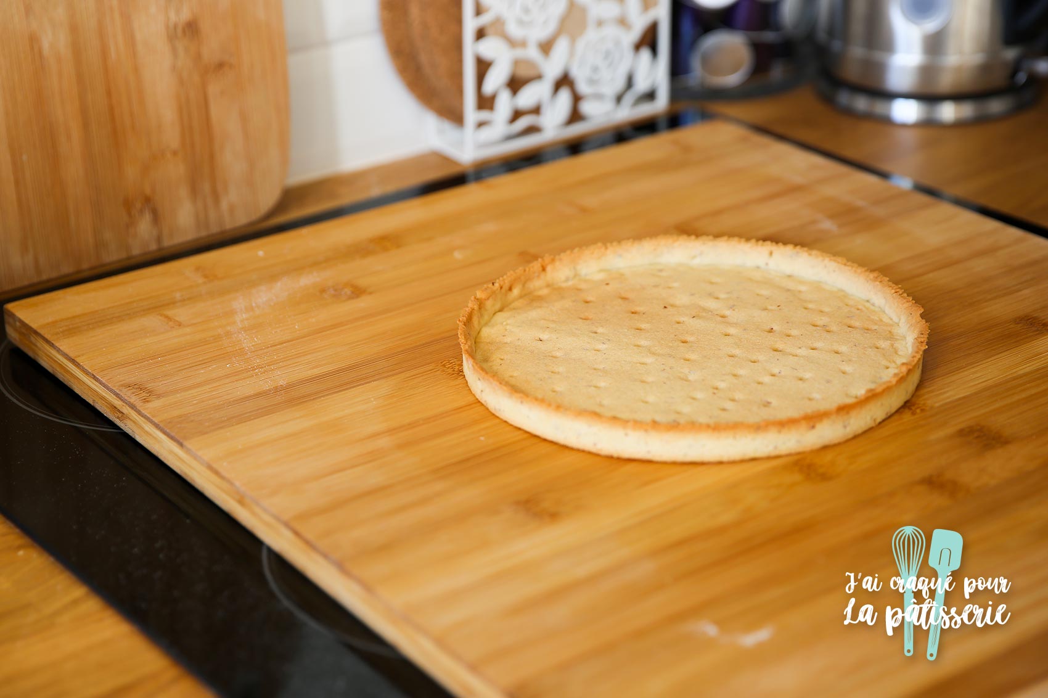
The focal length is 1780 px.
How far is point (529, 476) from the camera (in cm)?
74.6
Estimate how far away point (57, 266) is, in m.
0.966
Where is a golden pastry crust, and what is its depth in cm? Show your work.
Position in the image: (695, 431)
Opposite edges: (462, 356), (921, 356)
Size in pixels = 921 - 462 = 459 px
Actual size ≈ 20.0 cm
Distance from the camera = focal length * actual size / size in pixels = 1780 * 20.0 / 459 = 77.6 cm
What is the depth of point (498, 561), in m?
0.694
